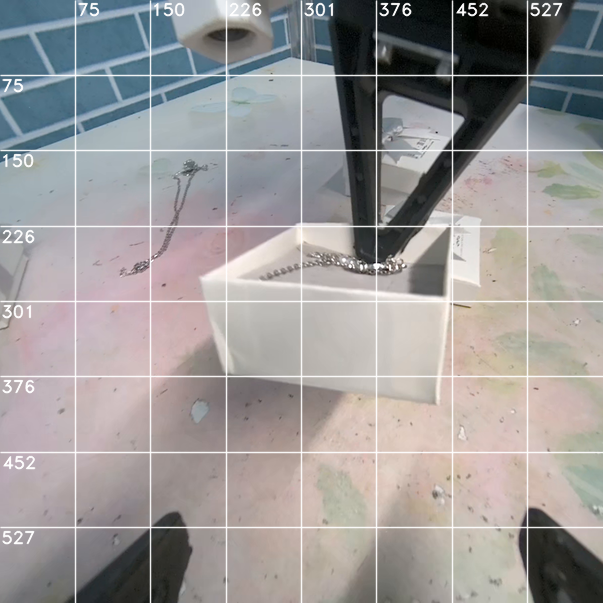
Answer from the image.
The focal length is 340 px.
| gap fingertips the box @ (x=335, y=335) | 48 mm |
